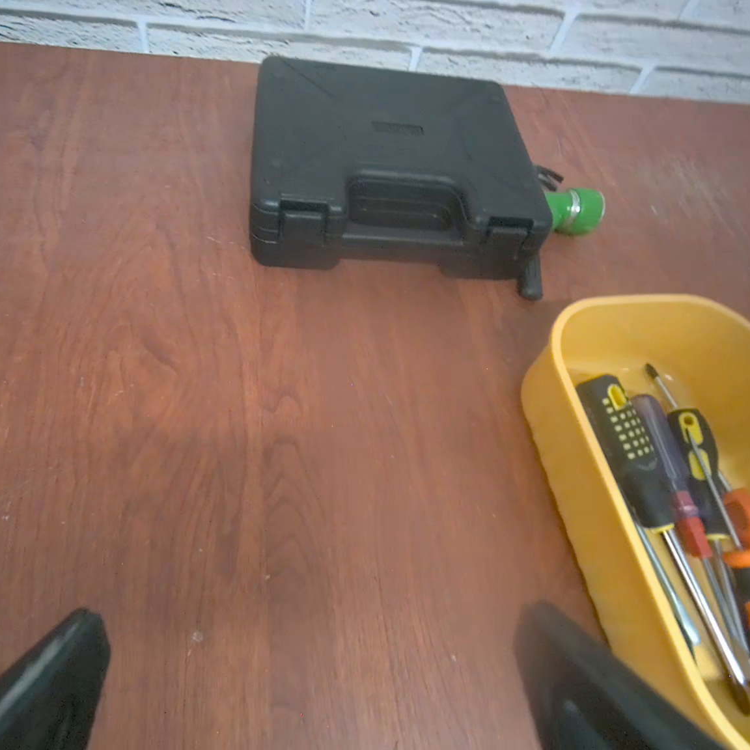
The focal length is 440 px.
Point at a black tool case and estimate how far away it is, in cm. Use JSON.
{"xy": [393, 170], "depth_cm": 33.4}
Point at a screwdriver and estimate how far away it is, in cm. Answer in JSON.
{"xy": [619, 428], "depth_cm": 27.0}
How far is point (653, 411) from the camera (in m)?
0.298
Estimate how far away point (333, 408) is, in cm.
30.6
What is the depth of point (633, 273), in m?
0.404
